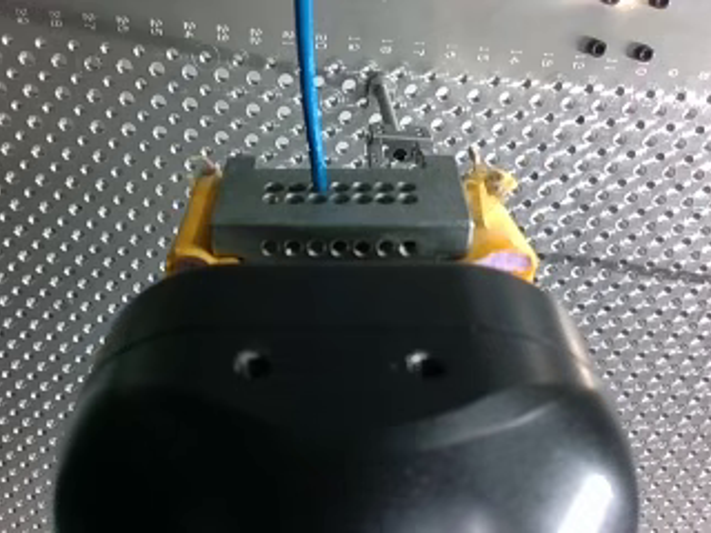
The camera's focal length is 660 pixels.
How far is the spot at (614,34) from where the picture was taken? [m]
0.417 m

Distance between the spot at (614,34) and the spot at (607,207) please
[m]
0.117 m

What's the front-to-back distance from the spot at (109,76) to the spot at (607,207), relative to the camera? [m]
0.062 m

